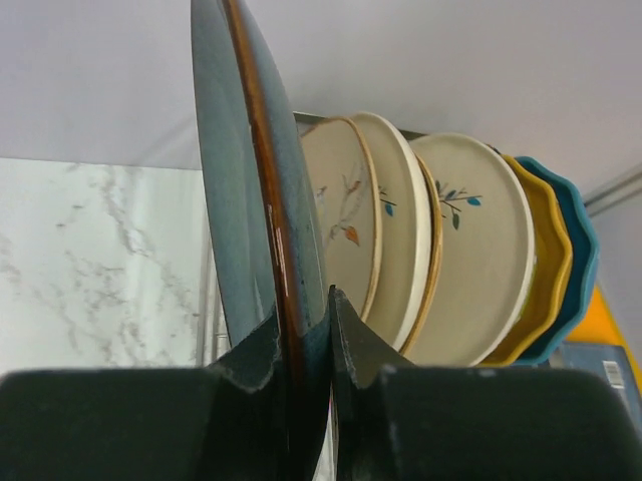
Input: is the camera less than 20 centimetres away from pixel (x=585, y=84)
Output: no
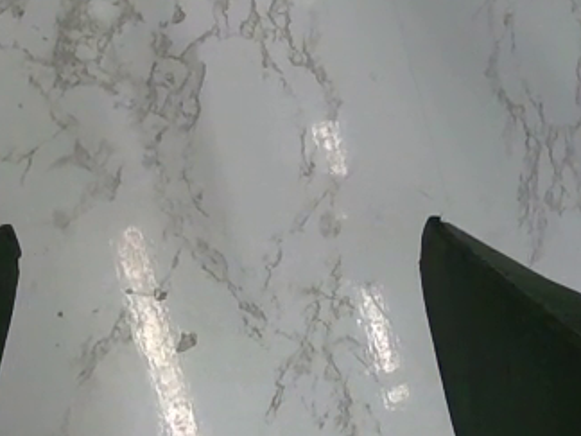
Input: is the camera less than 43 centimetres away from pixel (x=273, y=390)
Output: yes
